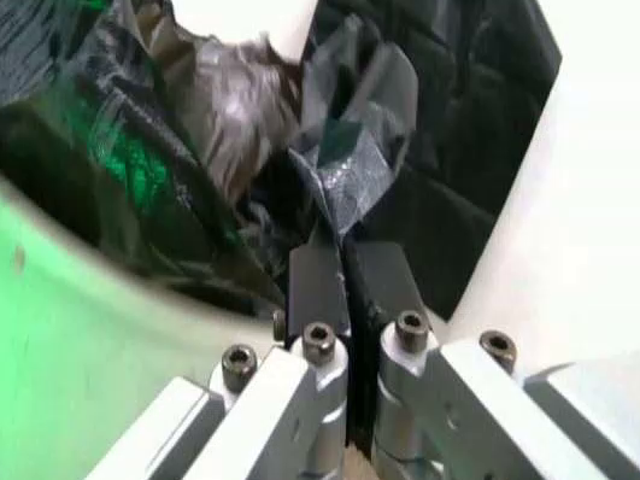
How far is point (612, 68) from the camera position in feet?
1.58

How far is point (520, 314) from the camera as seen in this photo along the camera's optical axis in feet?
1.77

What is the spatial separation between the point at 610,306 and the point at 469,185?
208 mm

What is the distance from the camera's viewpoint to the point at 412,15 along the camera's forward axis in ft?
1.67

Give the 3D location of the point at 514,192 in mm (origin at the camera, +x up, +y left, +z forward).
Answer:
(47, -253, 526)

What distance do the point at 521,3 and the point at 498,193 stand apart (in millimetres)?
171

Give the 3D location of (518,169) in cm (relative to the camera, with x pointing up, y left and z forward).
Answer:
(6.9, -25.8, 52.2)

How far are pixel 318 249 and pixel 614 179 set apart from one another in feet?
1.70

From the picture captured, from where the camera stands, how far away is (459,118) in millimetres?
503

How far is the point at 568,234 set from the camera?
0.51 metres

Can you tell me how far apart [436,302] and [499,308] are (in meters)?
0.09

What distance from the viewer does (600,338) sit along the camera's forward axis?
51.5 centimetres

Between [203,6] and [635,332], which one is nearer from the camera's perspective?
[635,332]

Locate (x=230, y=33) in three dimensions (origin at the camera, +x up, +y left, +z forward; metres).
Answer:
(0.249, 0.143, 0.615)

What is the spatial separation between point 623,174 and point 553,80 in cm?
12.5

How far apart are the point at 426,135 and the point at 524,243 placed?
0.17 metres

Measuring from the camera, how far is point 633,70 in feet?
1.56

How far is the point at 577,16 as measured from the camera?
0.49 meters

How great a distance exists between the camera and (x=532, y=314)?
0.54 m
